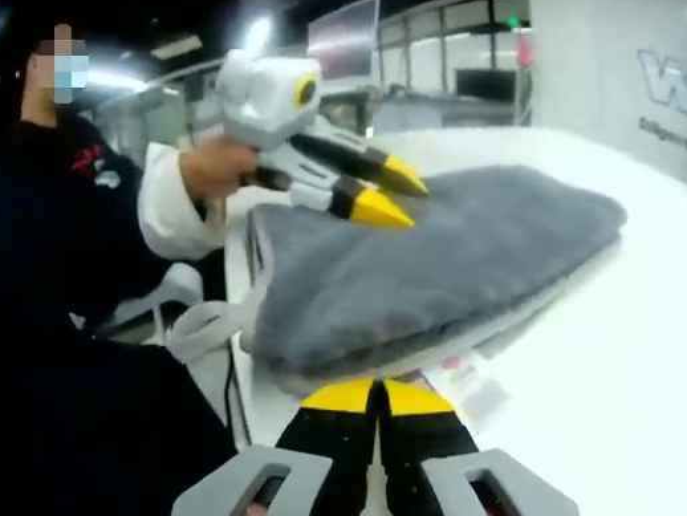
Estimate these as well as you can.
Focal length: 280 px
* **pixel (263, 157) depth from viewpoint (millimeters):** 205
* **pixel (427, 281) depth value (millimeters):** 143
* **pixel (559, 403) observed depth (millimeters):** 90
